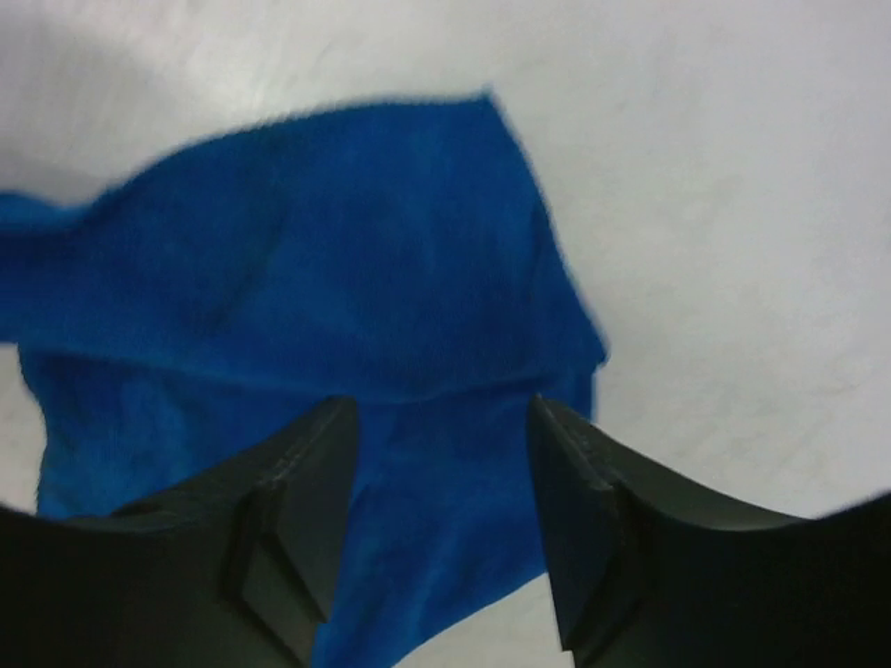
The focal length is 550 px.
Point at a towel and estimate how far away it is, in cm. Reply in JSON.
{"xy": [350, 266], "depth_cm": 21.8}
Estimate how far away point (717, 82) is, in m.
0.26
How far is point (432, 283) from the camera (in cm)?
22.8
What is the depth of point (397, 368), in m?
0.23
